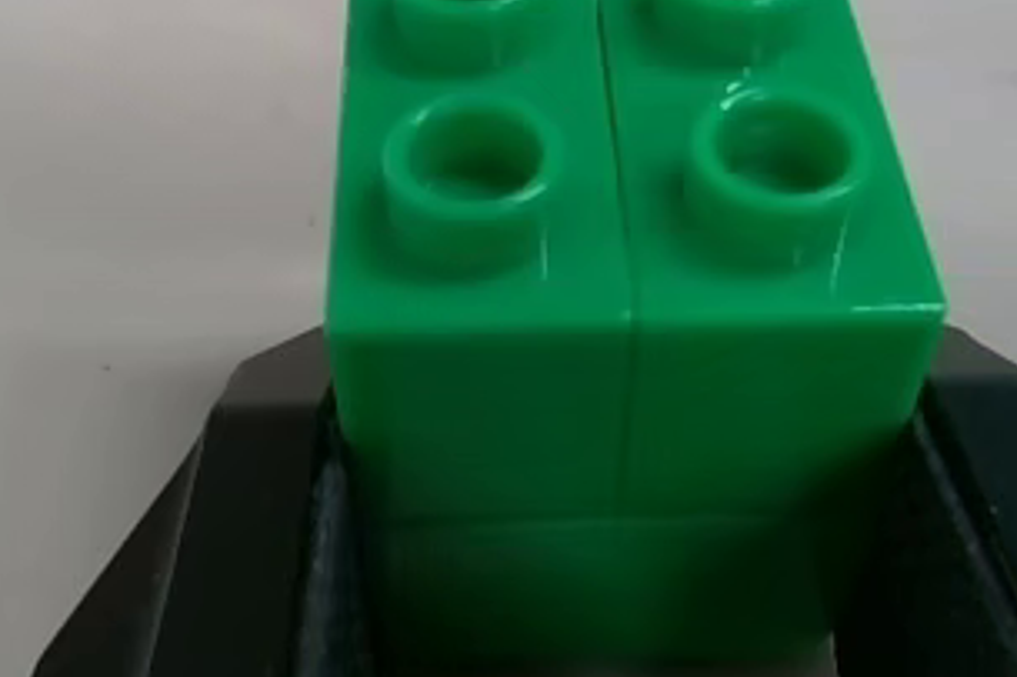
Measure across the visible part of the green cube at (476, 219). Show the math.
Physical span ~ 1.6 cm
Edges: (334, 224), (618, 215)
Span in the image = sqrt((618 - 334)**2 + (224 - 215)**2) = 284 px
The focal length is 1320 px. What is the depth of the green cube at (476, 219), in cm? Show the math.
Distance from the camera = focal length * physical span / span in the image = 1320 * 1.6 / 284 = 7.4 cm
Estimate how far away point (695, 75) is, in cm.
8.2
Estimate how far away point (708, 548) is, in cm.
8.4
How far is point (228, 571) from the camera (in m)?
0.069
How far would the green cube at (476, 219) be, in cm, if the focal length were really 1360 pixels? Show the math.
Distance from the camera = focal length * physical span / span in the image = 1360 * 1.6 / 284 = 7.7 cm
